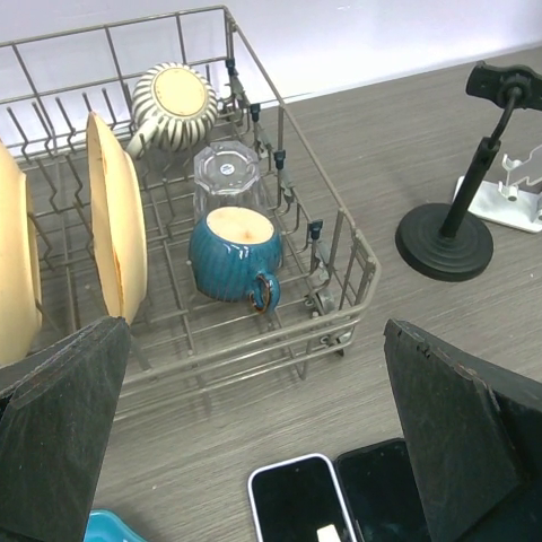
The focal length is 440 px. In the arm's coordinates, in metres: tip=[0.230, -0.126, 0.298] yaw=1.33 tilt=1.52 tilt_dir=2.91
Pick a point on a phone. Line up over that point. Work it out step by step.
Phone: at (296, 497)
Going straight down, the gripper lands at: (268, 490)
Gap right in the picture: about 0.024 m
Gap up in the picture: about -0.005 m
Picture right, in the arm's axes = (cos(yaw), sin(yaw)) = (cos(1.33), sin(1.33)) = (0.238, 0.971)
Picture up, in the arm's axes = (-sin(yaw), cos(yaw)) = (-0.971, 0.238)
Move = gap right * picture right + gap up * picture up = 0.024 * (0.238, 0.971) + (-0.005) * (-0.971, 0.238) = (0.011, 0.022) m
Target = tip + move = (0.230, -0.126) + (0.011, 0.022) = (0.241, -0.104) m
Length of the move = sqrt(0.011^2 + 0.022^2) = 0.025 m
Lined up before moving (within 0.02 m)? 0.025 >= 0.02, so no
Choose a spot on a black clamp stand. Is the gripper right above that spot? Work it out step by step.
Black clamp stand: at (442, 239)
Going straight down, the gripper lands at: (268, 490)
Gap right in the picture: about 0.204 m
Gap up in the picture: about 0.262 m
Picture right, in the arm's axes = (cos(yaw), sin(yaw)) = (cos(1.33), sin(1.33)) = (0.238, 0.971)
Picture up, in the arm's axes = (-sin(yaw), cos(yaw)) = (-0.971, 0.238)
Move = gap right * picture right + gap up * picture up = 0.204 * (0.238, 0.971) + 0.262 * (-0.971, 0.238) = (-0.206, 0.260) m
Target = tip + move = (0.230, -0.126) + (-0.206, 0.260) = (0.024, 0.134) m
Length of the move = sqrt((-0.206)^2 + 0.260^2) = 0.332 m
Lined up (within 0.02 m)? 0.332 >= 0.02, so no
